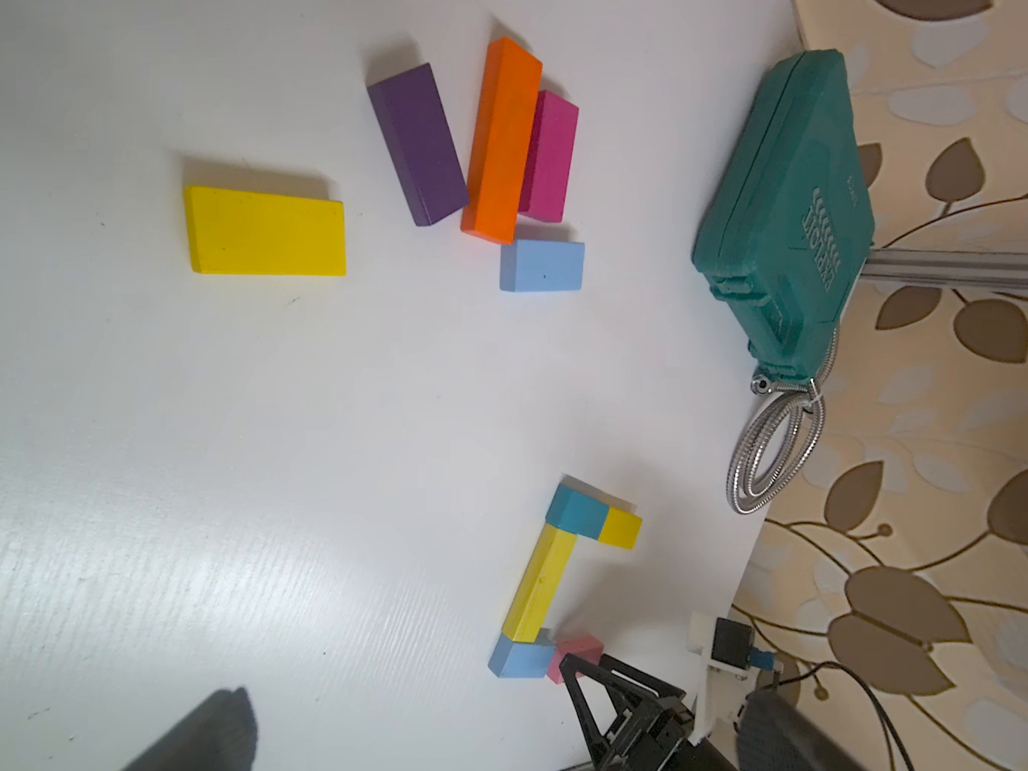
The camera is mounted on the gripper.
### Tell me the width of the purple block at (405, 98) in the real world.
31 mm

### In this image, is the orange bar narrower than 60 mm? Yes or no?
yes

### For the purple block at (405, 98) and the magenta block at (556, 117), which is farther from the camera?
the magenta block

